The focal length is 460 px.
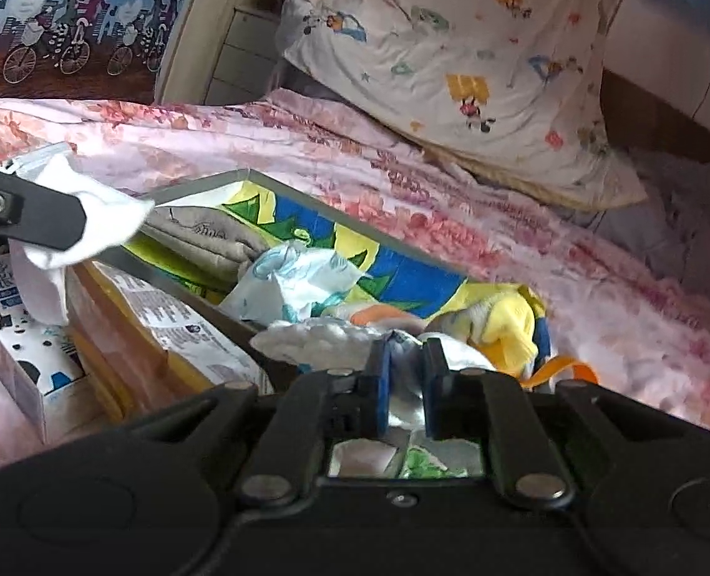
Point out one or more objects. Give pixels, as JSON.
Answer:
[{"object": "white fluffy cloth", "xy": [316, 338]}, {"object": "white milk carton", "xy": [17, 338]}, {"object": "pale blue printed cloth", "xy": [297, 282]}, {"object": "yellow packet", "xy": [160, 326]}, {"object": "yellow sock", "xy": [503, 320]}]

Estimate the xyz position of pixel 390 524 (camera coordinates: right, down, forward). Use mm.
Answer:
(4, 30, 54)

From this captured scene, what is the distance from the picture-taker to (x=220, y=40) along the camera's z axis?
4.805 ft

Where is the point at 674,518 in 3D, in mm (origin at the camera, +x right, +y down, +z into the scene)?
(41, 32, 45)

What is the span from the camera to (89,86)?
101.7 centimetres

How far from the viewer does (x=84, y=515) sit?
0.171 ft

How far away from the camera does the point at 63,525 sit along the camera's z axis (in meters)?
0.049

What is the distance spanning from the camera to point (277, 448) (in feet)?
0.222

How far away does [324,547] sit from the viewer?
5.1 centimetres

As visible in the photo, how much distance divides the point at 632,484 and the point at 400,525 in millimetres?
32

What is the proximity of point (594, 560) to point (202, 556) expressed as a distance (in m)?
0.048

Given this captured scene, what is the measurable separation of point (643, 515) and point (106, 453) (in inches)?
3.10

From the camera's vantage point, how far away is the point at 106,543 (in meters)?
0.048

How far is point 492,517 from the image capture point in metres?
0.054

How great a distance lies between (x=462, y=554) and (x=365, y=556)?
12mm
